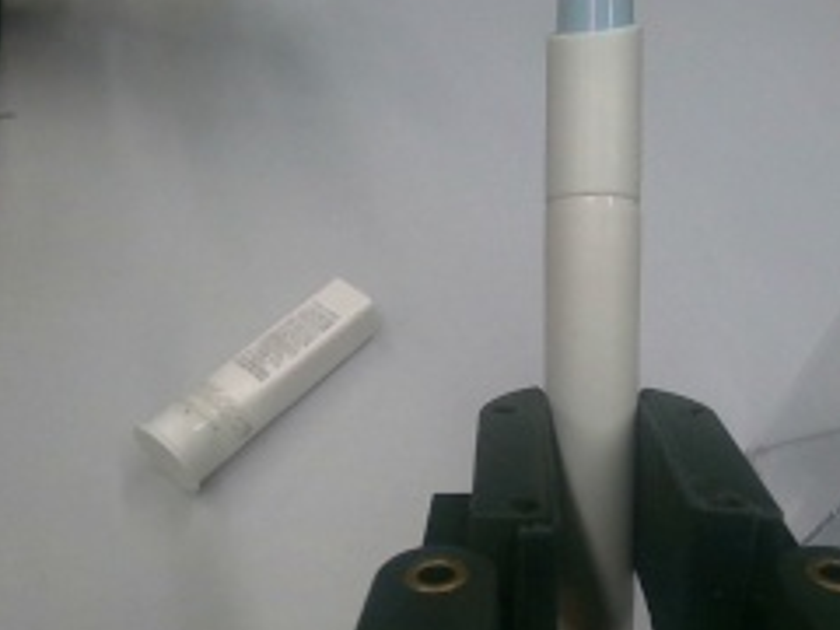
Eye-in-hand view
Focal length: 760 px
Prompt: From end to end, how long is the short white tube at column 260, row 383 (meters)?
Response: 0.088 m

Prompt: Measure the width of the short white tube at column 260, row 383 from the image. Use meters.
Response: 0.023 m

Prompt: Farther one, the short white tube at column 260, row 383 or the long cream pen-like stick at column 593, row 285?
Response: the short white tube

